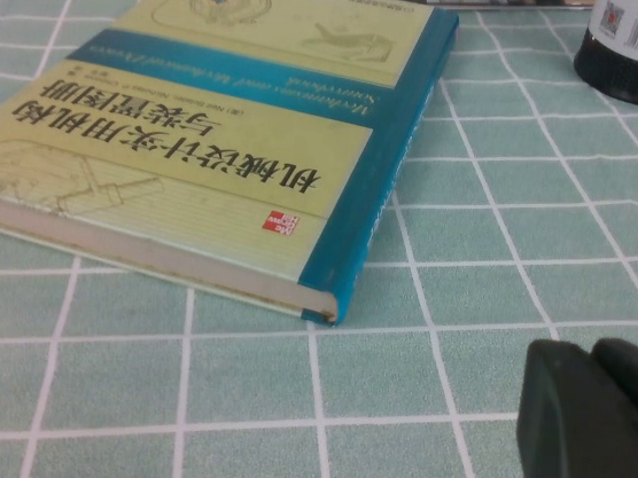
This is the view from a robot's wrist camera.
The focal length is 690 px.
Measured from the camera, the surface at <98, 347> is 28 cm away.
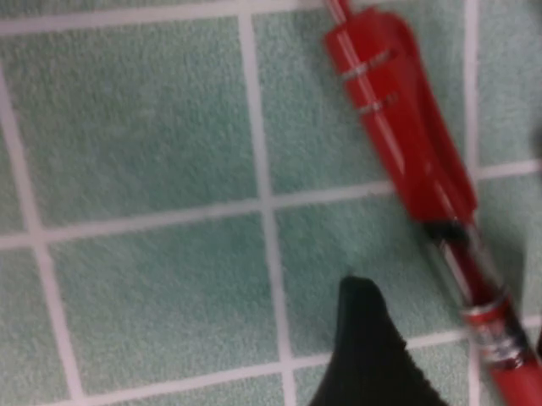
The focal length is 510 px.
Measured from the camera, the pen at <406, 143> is 10 cm away.
